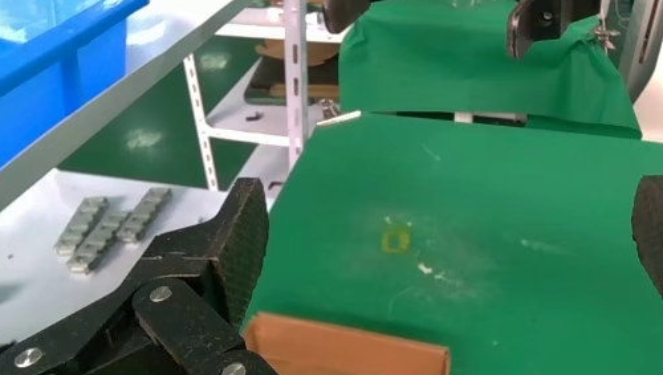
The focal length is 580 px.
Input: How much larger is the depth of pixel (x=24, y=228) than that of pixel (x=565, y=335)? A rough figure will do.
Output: approx. 14in
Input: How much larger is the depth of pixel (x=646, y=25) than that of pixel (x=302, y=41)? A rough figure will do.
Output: approx. 37in
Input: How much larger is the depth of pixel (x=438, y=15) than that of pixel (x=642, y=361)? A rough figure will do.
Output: approx. 35in
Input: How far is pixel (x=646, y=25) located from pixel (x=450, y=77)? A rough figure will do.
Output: approx. 32in
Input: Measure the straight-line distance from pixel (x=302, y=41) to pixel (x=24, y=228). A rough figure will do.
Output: approx. 20in
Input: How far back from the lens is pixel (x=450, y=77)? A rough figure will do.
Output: approx. 57in
